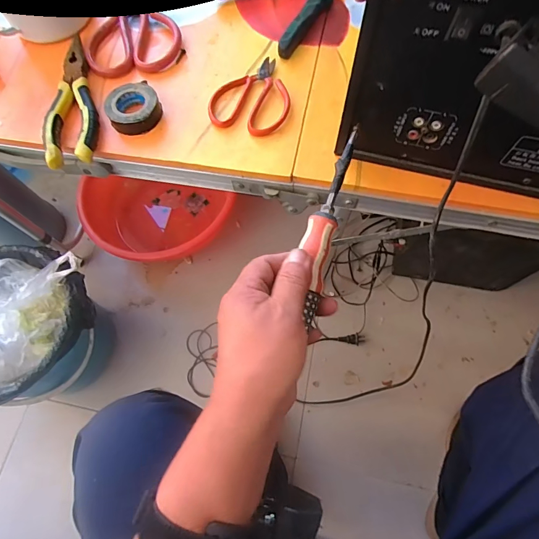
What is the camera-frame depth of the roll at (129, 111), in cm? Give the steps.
Edge pixels: (103, 108), (162, 108)
Actual span across the line of sight ≈ 6.1 cm
Apparent span = 162 − 103 = 59 px
Focal length ≈ 360 px
Distance = focal length × actual span ÷ apparent span = 360 × 6.1 ÷ 59 = 37.2 cm
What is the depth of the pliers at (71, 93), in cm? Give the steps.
Edge pixels: (78, 34), (78, 159)
Actual span across the line of sight ≈ 13.4 cm
Apparent span = 159 − 34 = 125 px
Distance = focal length × actual span ÷ apparent span = 360 × 13.4 ÷ 125 = 38.6 cm
